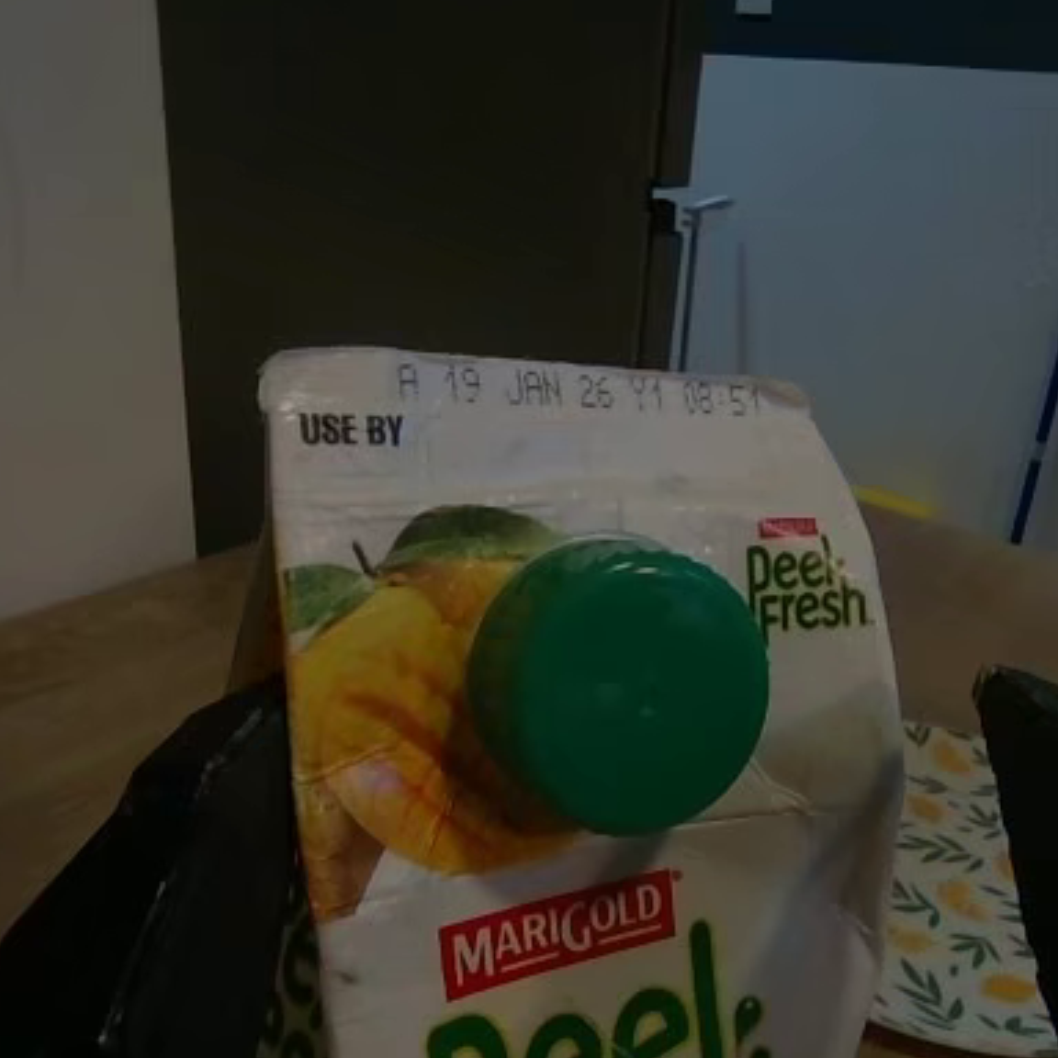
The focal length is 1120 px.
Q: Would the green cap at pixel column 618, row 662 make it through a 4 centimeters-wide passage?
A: yep
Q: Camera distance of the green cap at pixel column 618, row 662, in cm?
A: 9.5 centimeters
